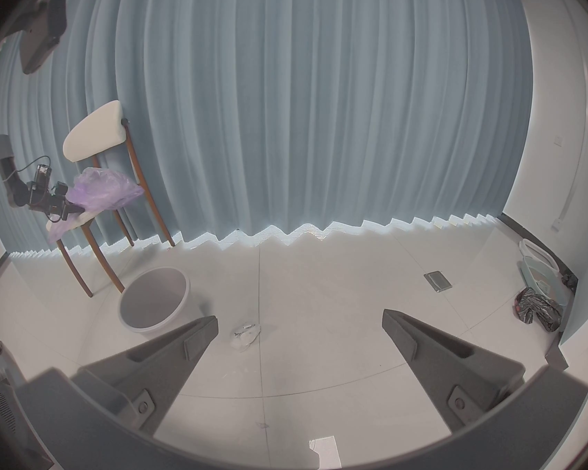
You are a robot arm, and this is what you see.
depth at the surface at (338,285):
701 millimeters
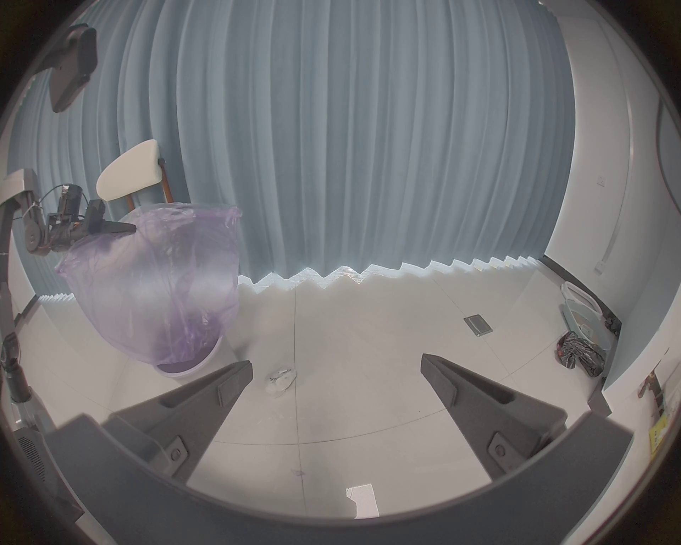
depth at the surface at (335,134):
620 millimeters
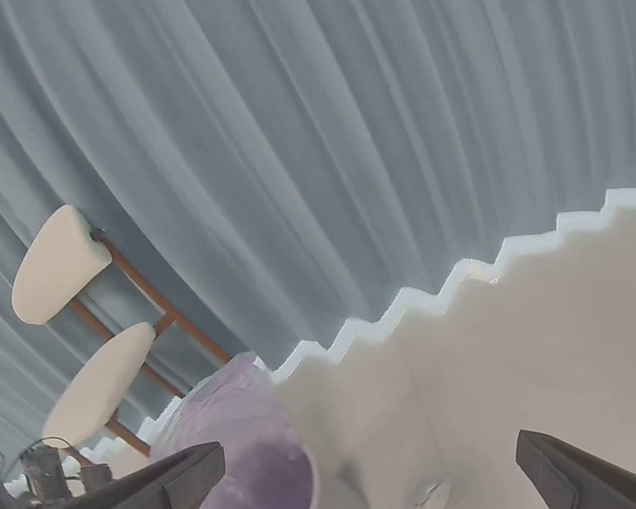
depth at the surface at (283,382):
983 millimeters
